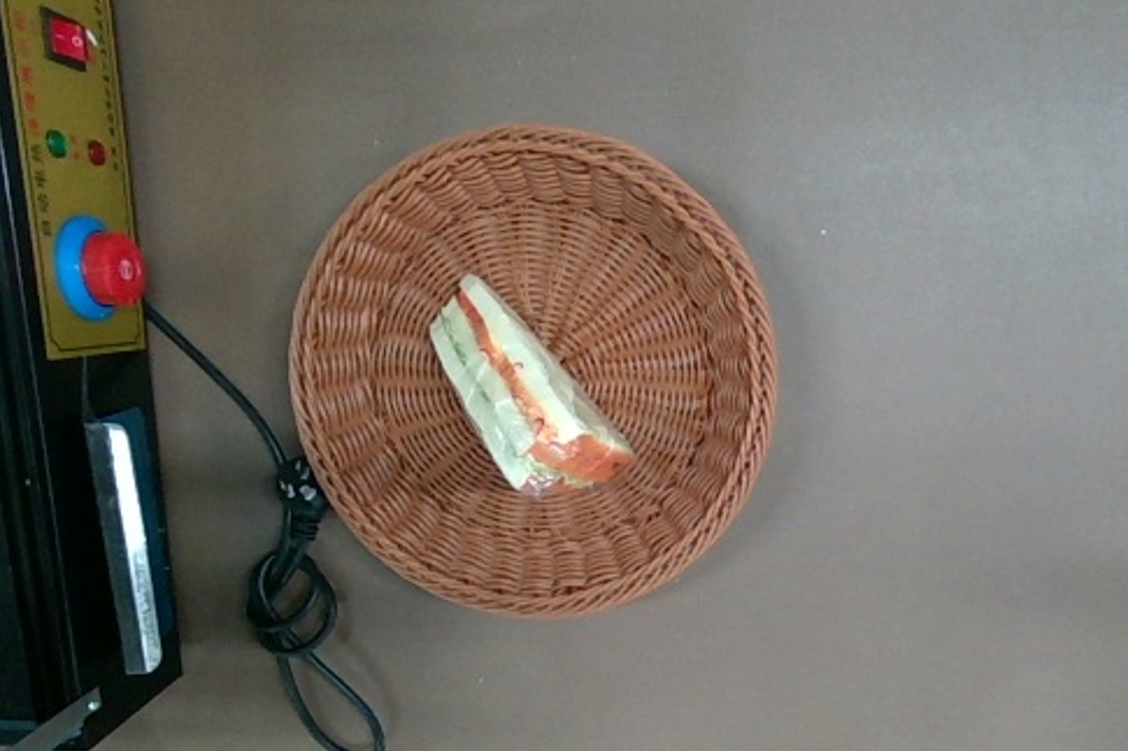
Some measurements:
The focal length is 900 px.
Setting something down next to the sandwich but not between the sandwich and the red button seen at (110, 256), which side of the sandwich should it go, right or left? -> right
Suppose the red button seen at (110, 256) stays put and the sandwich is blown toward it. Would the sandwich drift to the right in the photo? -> no
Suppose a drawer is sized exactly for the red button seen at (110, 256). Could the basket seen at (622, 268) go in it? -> no
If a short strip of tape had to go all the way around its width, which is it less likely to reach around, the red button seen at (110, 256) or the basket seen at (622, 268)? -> the basket
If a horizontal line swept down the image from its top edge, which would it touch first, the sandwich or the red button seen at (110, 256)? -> the red button
